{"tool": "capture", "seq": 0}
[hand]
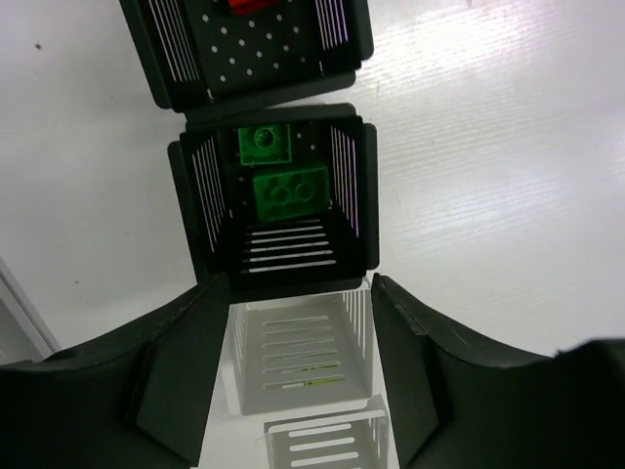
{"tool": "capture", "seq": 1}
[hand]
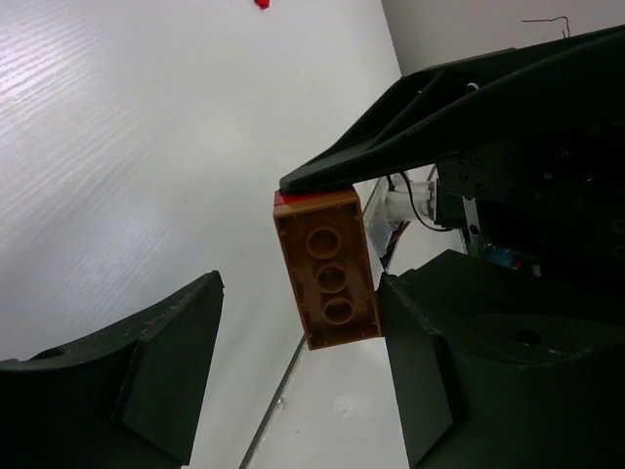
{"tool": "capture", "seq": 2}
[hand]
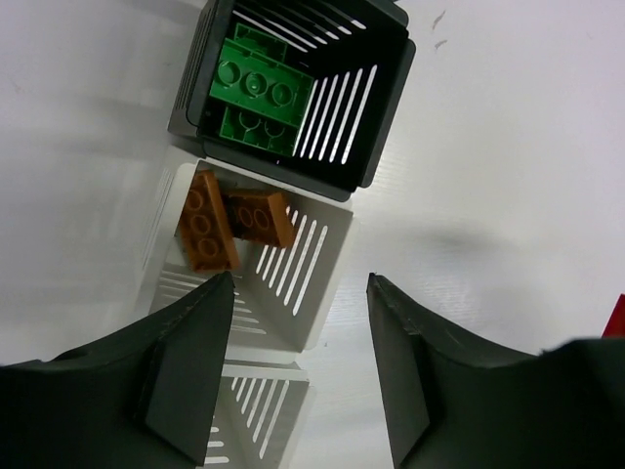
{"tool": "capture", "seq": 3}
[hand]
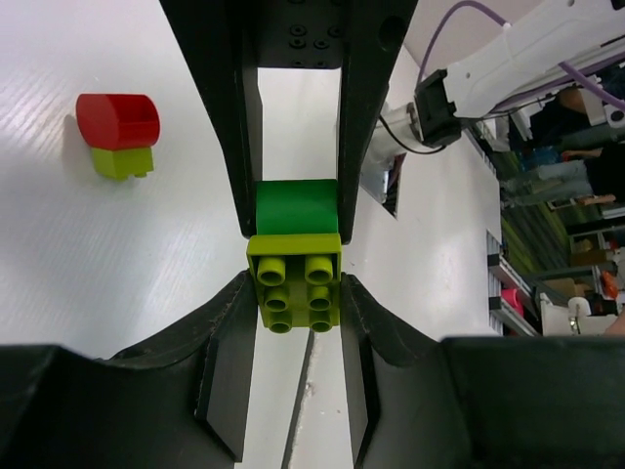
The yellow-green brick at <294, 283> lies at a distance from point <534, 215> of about 493 cm.
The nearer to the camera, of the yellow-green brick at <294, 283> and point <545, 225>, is the yellow-green brick at <294, 283>.
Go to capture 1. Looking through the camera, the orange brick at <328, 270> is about 15 cm away.
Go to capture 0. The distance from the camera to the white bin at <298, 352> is 26 cm.
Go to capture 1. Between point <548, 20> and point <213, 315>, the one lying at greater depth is point <548, 20>.
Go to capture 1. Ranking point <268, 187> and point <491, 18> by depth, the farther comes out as point <491, 18>.
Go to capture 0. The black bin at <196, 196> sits 17 cm from the camera.
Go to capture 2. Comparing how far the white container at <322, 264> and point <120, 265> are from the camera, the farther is point <120, 265>.
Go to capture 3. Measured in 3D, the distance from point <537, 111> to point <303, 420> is 150 cm.
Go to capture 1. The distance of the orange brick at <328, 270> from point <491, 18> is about 72 cm.
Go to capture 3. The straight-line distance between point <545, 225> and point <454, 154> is 449 cm.
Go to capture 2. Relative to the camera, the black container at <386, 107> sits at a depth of 17 cm.
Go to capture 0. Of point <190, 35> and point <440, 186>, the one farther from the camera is point <440, 186>.
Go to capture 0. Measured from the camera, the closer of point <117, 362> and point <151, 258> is point <117, 362>.
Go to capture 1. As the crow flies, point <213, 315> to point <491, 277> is 12 cm.
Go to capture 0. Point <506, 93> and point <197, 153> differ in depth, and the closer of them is point <197, 153>.
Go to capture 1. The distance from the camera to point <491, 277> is 17 cm.
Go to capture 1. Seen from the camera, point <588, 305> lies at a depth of 14 cm.
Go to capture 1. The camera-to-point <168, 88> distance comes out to 31 cm.
